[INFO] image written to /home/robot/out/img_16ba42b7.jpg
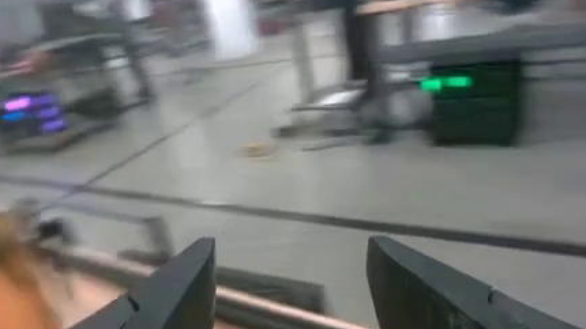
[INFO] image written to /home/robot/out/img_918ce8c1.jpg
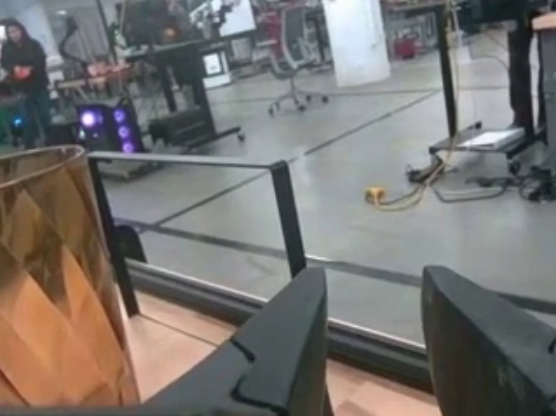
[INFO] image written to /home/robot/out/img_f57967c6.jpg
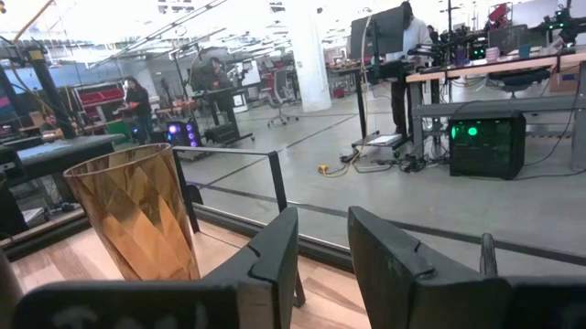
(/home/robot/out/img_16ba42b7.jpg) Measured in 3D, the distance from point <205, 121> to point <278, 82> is ninety-five centimetres.
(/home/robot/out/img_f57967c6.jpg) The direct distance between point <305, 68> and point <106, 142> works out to four hundred forty-four centimetres.
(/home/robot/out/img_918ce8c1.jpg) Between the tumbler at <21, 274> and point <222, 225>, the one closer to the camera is the tumbler at <21, 274>.
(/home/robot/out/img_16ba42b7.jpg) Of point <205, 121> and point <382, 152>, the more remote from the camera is point <205, 121>.
